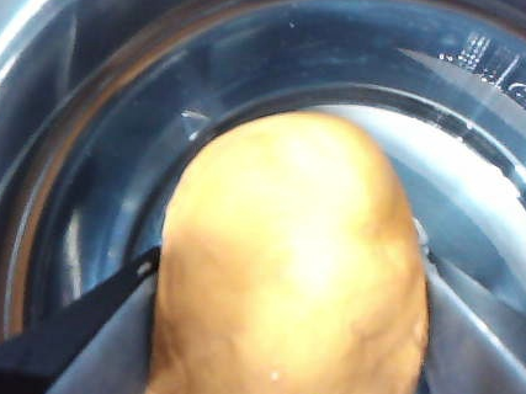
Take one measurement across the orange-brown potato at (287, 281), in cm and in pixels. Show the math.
True span ≈ 5.1 cm
Endpoints: (159, 281), (424, 281)
Span in the image = 424 − 159 = 265 px
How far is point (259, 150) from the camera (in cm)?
10.2
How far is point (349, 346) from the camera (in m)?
0.091
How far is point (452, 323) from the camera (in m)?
0.108
